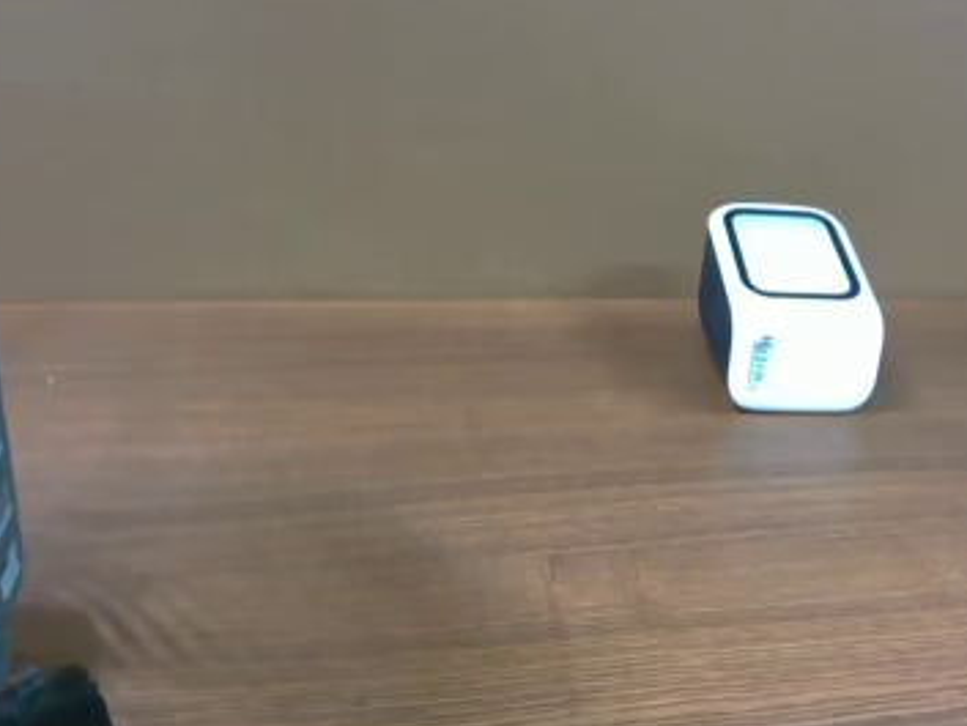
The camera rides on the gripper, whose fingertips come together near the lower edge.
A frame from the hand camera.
Should the TCP slide left or right to align with the scanner? -> right
What's the approach-axis offset to the scanner from the fingertips? (in cm) Leave out the unit. -> 39.7
